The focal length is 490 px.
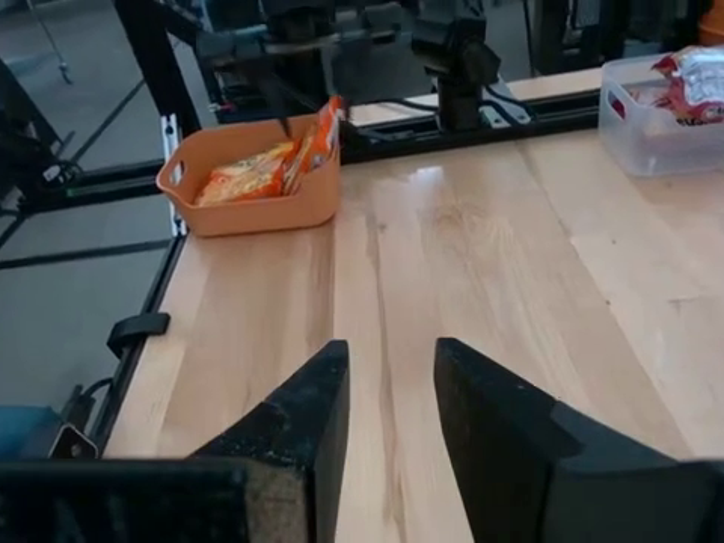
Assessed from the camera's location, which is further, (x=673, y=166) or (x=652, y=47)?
(x=652, y=47)

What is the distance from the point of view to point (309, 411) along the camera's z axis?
0.07m

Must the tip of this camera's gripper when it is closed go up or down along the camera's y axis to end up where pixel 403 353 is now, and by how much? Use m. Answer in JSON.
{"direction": "down", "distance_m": 0.049}

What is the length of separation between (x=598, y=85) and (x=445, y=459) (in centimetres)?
59.9

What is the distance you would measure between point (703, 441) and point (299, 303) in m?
0.33

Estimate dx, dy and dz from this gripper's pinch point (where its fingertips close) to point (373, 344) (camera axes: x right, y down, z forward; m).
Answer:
(0.003, 0.043, 0.308)

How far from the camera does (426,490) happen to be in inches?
12.55

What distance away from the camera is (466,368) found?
88 mm

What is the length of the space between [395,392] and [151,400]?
0.21 metres

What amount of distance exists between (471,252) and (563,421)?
1.404 feet

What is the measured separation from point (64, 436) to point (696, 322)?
1.576ft

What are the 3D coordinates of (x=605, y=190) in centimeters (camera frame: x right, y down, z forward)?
(26.0, -8.6, 53.2)

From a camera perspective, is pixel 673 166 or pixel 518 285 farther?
pixel 673 166

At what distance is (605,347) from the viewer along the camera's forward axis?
1.259 ft

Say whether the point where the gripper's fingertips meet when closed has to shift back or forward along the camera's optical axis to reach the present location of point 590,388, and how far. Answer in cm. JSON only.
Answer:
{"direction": "forward", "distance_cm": 24.9}

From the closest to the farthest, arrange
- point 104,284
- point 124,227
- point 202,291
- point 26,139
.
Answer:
point 202,291 → point 26,139 → point 104,284 → point 124,227

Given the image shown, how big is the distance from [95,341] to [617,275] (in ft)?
5.72

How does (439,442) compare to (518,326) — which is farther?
(518,326)

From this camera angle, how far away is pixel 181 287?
51.0 centimetres

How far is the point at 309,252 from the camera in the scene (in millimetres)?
523

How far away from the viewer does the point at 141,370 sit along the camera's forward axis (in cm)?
43.2

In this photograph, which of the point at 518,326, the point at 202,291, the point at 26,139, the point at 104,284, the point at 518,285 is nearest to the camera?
the point at 518,326

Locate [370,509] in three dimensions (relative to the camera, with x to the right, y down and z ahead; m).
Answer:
(0.005, 0.153, 0.314)

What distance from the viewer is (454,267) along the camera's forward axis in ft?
1.56

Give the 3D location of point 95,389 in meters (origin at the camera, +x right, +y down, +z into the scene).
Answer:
(-0.229, 0.102, 0.409)

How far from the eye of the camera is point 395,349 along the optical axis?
410 millimetres

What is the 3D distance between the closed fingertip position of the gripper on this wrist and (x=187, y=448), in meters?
0.31
